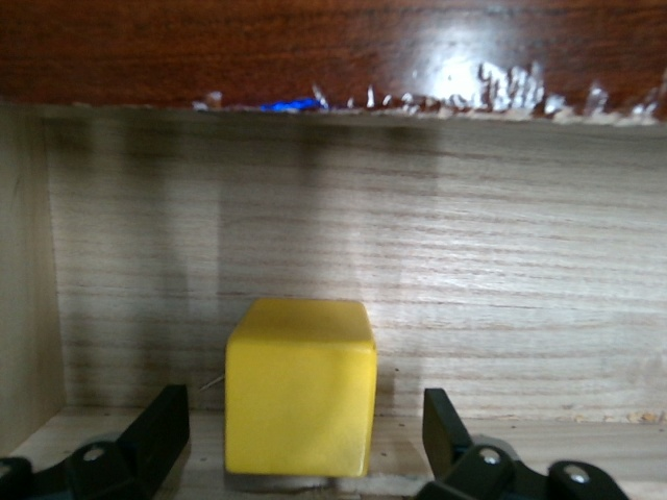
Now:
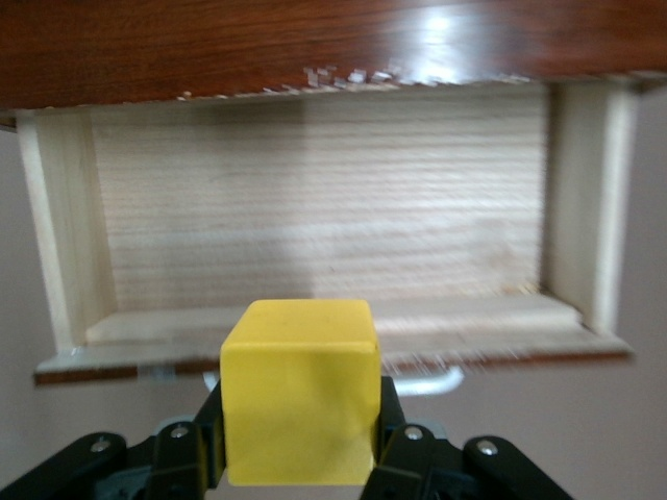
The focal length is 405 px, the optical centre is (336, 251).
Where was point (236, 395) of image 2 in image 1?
moved
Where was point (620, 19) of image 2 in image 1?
out of view
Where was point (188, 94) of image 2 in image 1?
[215, 98]
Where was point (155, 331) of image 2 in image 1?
hidden
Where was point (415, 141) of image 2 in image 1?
[544, 192]
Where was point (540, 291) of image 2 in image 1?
out of view
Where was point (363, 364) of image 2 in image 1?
moved
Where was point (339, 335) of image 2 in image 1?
moved
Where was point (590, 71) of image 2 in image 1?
out of view
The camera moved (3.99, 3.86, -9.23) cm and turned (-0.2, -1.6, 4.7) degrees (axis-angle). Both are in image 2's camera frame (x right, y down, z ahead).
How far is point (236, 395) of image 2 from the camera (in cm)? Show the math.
Same point in image 1: it moved, so can't triangulate
Estimated depth ≈ 12.5 cm
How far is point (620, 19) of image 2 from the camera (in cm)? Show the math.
Same point in image 1: out of view, so can't triangulate
Estimated depth ≈ 17.0 cm
